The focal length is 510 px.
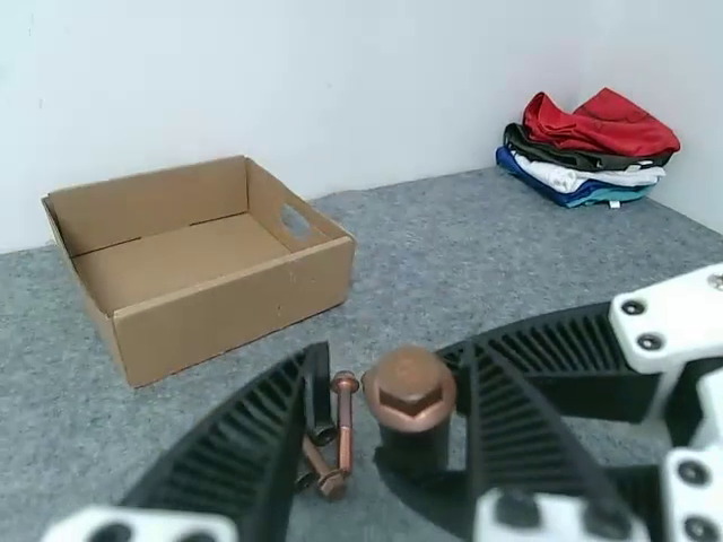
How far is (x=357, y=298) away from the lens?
0.460 m

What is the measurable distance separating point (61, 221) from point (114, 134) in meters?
0.094

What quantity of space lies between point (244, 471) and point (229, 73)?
1.578 feet

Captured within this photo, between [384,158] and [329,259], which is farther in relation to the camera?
[384,158]

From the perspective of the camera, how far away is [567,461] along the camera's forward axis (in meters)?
0.086

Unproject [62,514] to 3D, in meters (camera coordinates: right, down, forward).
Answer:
(-0.164, 0.134, 0.280)

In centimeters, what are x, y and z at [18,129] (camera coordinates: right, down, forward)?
(-28.4, -11.8, 42.4)

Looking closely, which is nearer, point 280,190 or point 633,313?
point 633,313

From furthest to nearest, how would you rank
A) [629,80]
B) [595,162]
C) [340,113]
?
[629,80] > [595,162] > [340,113]

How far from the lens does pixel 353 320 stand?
0.436 metres

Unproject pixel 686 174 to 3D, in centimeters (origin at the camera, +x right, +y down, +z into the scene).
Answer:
(42.3, -12.6, 66.3)

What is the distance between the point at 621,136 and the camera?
0.665 m

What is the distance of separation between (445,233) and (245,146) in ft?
0.777

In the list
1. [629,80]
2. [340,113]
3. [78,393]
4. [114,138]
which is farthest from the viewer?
[629,80]

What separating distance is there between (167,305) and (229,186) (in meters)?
0.227

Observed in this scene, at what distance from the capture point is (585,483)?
0.080 m

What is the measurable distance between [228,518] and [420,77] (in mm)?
603

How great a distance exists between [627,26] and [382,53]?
0.362m

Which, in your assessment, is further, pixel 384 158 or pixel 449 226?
pixel 384 158

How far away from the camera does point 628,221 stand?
0.638 m

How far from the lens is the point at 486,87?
2.184 feet

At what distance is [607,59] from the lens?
71.9cm

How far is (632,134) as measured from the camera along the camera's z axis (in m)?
0.665
